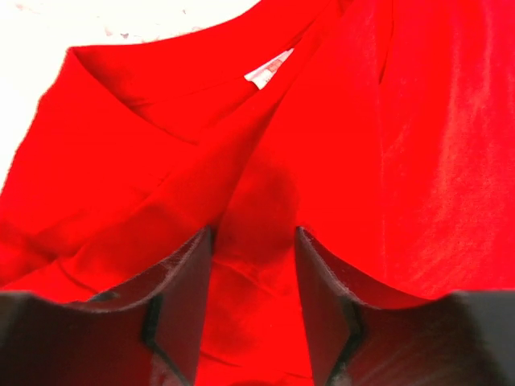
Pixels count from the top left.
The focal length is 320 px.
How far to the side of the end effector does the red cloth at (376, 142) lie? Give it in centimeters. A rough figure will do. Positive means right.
7
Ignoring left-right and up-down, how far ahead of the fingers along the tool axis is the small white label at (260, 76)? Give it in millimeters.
61
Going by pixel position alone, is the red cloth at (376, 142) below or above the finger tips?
above
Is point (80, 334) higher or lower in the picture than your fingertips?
lower
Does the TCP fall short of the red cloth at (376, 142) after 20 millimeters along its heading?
yep
